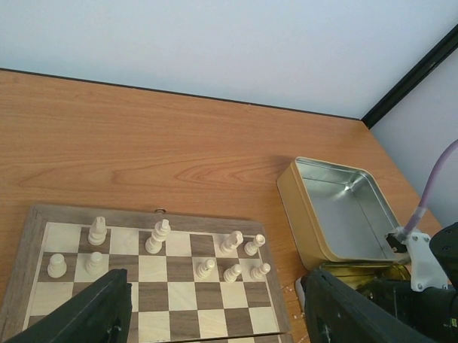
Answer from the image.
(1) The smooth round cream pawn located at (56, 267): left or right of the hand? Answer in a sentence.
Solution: For alignment with the smooth round cream pawn located at (56, 267), the direction of travel is left.
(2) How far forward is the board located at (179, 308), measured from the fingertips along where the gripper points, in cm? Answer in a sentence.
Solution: The remaining forward travel before the fingers are even with the board located at (179, 308) is 15 centimeters.
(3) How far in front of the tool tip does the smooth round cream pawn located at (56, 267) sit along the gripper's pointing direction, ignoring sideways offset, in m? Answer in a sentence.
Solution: Measured along the approach axis, the fingertips are short of the smooth round cream pawn located at (56, 267) by 0.13 meters.
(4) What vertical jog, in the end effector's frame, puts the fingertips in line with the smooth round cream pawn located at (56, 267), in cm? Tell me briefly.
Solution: The gripper should go 11 centimeters down.
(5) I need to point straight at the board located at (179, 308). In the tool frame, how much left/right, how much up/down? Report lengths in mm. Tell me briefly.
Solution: You'd move 39 millimeters to the left and 174 millimeters down.
